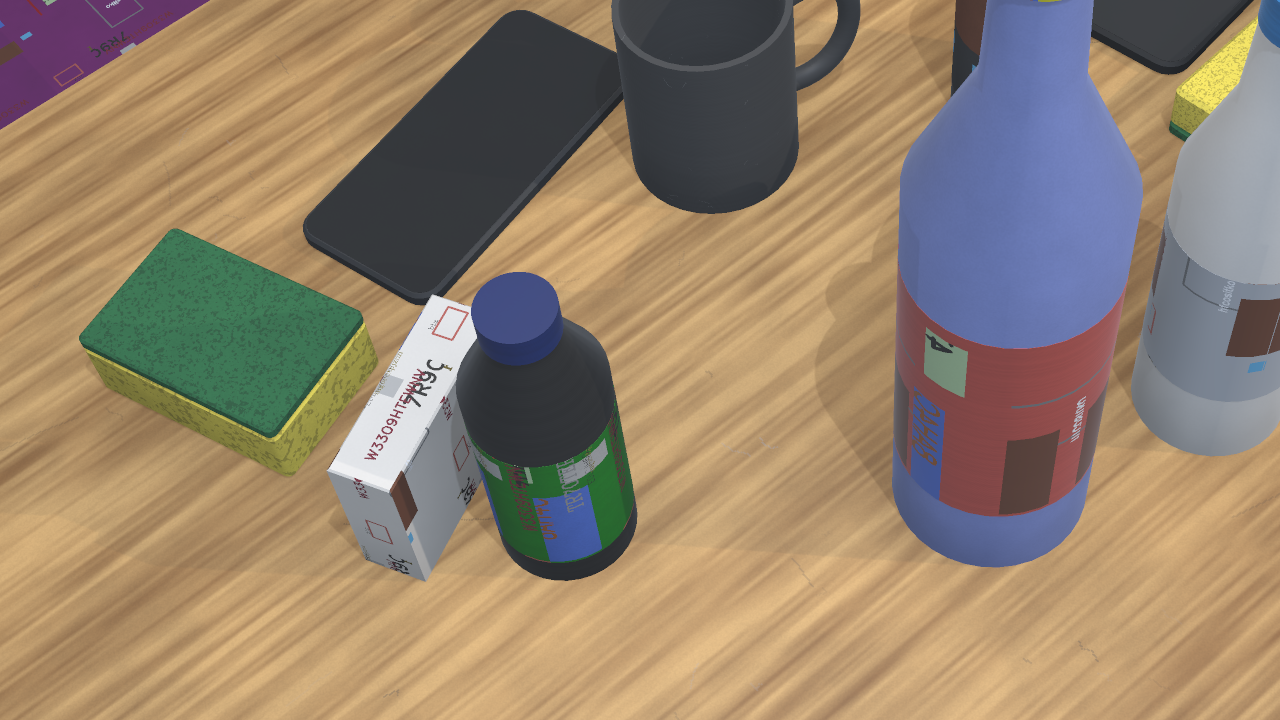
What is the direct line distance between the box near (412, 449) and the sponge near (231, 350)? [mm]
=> 118 mm
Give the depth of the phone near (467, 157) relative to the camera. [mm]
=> 882 mm
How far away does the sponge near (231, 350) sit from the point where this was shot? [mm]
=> 798 mm
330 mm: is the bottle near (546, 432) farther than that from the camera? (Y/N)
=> Y
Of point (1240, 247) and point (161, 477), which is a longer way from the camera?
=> point (161, 477)
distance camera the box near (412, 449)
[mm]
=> 722 mm
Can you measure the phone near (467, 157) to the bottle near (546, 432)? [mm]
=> 237 mm
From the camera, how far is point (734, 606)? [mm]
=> 753 mm
